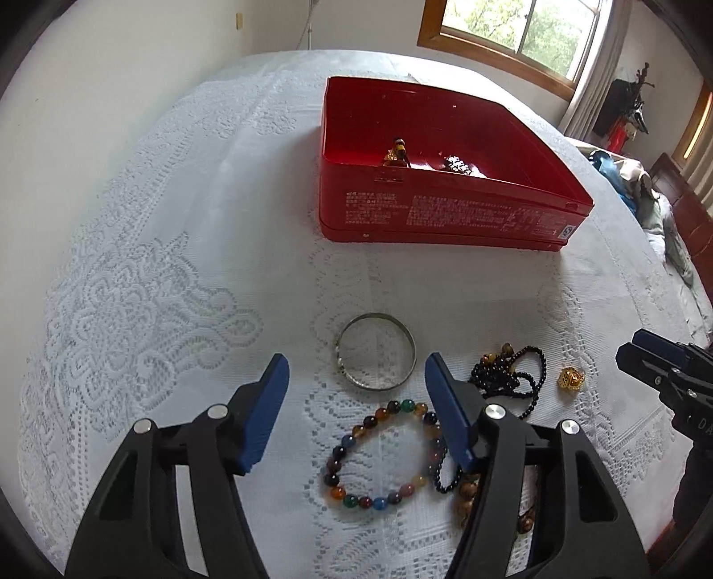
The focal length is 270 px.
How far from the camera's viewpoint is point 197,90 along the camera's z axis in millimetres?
435

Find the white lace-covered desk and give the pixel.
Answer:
[156,267]

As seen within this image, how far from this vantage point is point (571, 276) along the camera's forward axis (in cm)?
20.9

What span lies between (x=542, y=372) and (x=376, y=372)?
0.122m

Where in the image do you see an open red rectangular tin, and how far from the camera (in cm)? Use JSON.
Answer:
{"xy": [446, 209], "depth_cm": 18.0}

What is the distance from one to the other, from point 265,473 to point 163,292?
0.479 feet

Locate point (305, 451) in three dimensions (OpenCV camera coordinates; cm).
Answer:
(-2.8, 8.4, 12.8)

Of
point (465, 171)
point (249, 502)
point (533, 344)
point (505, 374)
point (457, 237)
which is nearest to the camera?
point (249, 502)

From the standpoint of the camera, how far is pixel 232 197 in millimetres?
223

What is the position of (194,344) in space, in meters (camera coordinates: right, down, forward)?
(-0.106, 0.032, 0.153)

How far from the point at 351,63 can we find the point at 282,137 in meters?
0.516

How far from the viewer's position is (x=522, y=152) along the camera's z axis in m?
0.270

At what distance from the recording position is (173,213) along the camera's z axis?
0.211 m

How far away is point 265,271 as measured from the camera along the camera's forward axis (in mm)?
185

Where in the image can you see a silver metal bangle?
[377,359]

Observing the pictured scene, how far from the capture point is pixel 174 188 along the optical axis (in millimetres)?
232

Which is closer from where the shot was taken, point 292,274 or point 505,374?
point 505,374

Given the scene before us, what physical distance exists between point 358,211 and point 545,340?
0.169m

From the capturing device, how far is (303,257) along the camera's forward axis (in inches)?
7.59

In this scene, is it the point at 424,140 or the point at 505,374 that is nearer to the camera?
the point at 505,374
